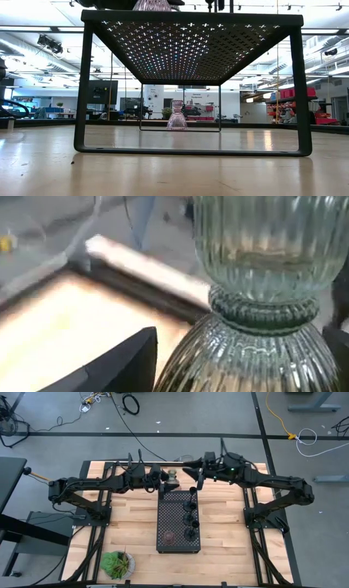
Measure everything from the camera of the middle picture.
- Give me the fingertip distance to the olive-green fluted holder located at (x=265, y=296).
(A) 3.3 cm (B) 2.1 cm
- (A)
